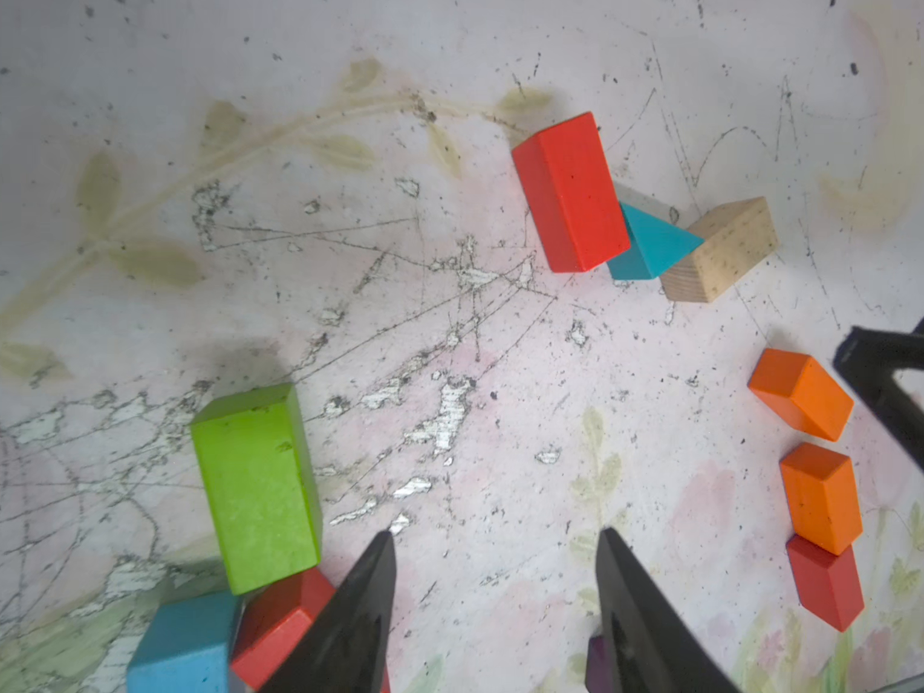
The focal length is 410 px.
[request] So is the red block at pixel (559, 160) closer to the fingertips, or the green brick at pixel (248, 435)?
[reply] Go with the green brick.
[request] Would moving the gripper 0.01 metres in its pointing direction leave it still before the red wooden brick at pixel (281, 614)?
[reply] Yes
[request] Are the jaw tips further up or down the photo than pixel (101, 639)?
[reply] In the photo, the jaw tips appear further up.
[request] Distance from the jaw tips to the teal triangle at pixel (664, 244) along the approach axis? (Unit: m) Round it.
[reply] 0.13 metres in the pointing direction.
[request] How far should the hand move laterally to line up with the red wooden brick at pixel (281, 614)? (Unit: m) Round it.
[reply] 0.08 metres to the left, more or less.
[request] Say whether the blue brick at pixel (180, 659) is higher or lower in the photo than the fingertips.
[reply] In the photo, the blue brick at pixel (180, 659) appears lower than the fingertips.
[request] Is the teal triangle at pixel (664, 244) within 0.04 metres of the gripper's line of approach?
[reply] No
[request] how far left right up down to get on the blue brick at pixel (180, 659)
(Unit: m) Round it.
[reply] About 0.11 metres to the left and 0.07 metres down.
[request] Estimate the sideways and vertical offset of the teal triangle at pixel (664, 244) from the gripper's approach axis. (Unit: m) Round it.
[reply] To center the teal triangle at pixel (664, 244) on the tool axis, the gripper moves 0.08 metres to the right and 0.03 metres up.
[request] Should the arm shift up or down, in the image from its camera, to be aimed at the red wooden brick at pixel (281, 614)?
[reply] Down, in the camera frame.
